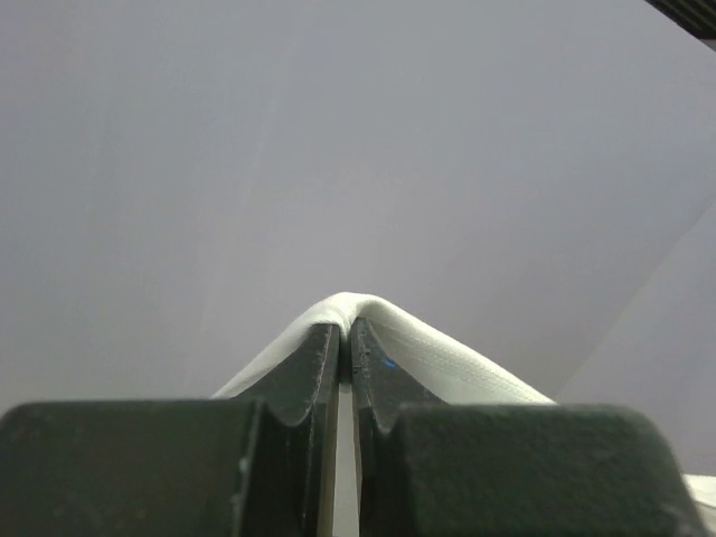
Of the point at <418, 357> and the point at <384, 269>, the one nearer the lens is the point at <418, 357>.
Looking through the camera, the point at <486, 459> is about 1.2 inches away.
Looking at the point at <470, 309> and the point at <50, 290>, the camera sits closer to the point at <50, 290>.
